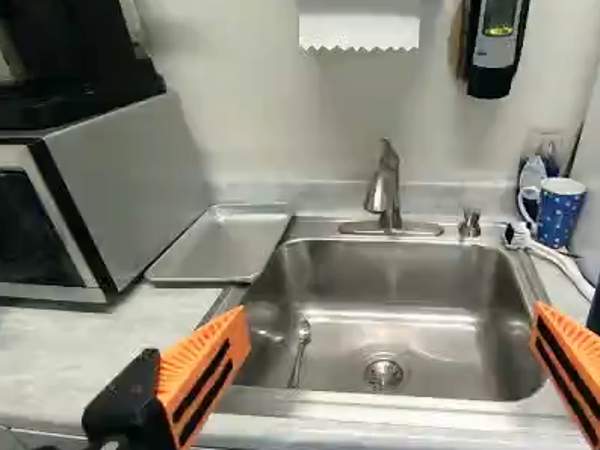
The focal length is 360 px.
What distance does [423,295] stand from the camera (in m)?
0.848

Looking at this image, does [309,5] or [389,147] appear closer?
[309,5]

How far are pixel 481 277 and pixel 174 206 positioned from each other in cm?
72.1

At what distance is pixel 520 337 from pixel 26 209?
849 mm

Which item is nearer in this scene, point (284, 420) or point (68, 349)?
point (284, 420)

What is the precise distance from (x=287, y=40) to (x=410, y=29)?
1.086ft

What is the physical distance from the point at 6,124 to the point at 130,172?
0.180 meters

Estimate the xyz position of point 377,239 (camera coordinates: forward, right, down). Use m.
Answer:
(0.841, 0.183, 0.034)

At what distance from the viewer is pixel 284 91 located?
873 mm

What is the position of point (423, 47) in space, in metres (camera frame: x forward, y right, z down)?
(0.738, 0.263, -0.383)

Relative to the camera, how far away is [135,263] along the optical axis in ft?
2.574

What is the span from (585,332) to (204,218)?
0.942m

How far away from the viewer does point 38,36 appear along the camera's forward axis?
691 mm

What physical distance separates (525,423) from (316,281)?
575mm

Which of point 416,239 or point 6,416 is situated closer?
point 6,416

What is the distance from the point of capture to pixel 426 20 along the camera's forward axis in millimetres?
711

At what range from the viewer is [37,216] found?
0.661 metres

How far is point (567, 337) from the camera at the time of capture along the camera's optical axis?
0.123 metres

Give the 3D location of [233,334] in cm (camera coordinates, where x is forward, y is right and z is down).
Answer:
(17.9, -3.0, 5.1)

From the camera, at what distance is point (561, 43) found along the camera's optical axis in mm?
643

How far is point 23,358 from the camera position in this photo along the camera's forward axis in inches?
27.11

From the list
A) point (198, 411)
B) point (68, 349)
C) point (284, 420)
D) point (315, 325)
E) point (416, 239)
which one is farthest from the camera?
point (315, 325)

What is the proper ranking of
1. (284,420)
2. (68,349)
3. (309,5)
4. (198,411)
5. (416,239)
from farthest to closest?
(416,239) → (68,349) → (309,5) → (284,420) → (198,411)
